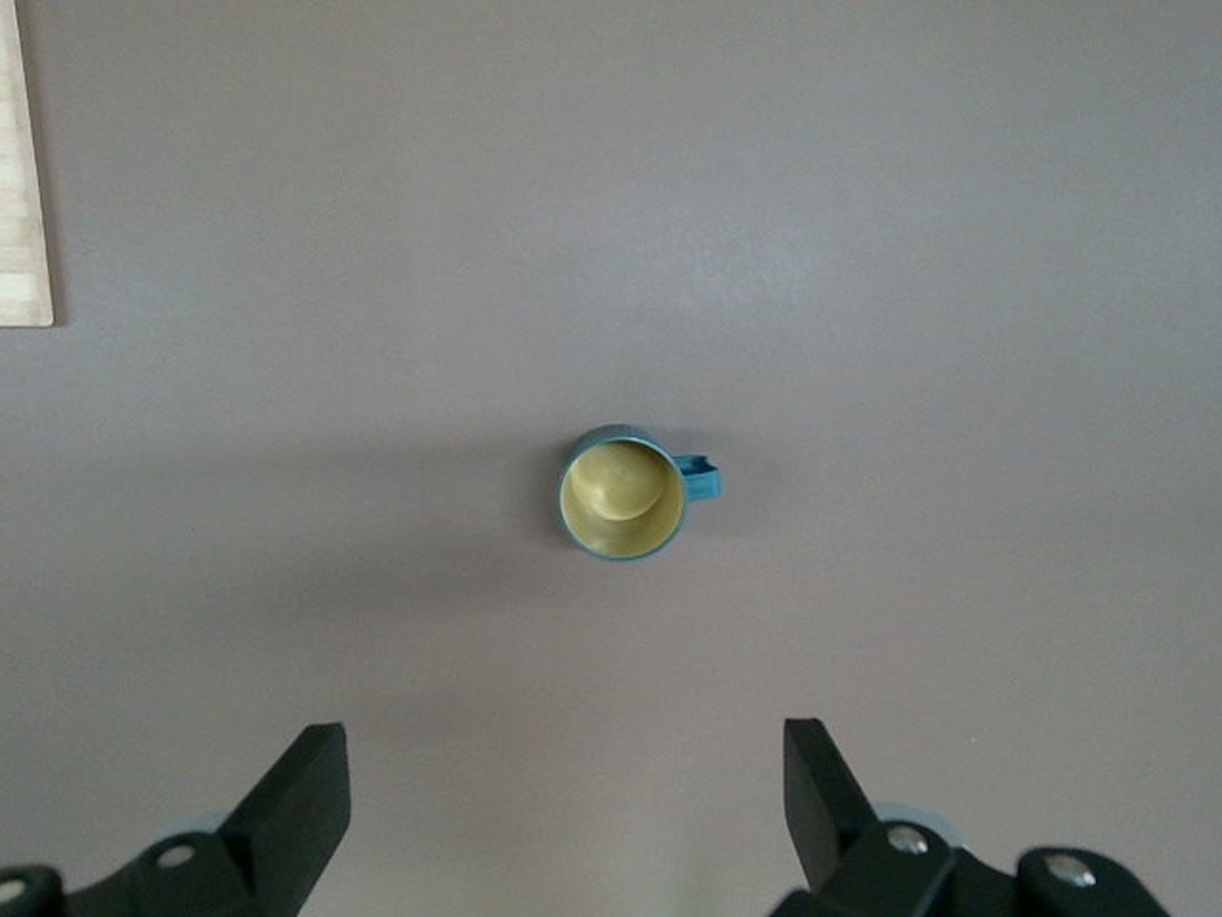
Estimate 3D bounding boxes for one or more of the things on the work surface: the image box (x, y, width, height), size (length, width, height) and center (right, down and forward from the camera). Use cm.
blue mug: [558, 424, 164, 138], [9.5, 9.1, 7.7], [1.1, 2.4, 52.0] cm

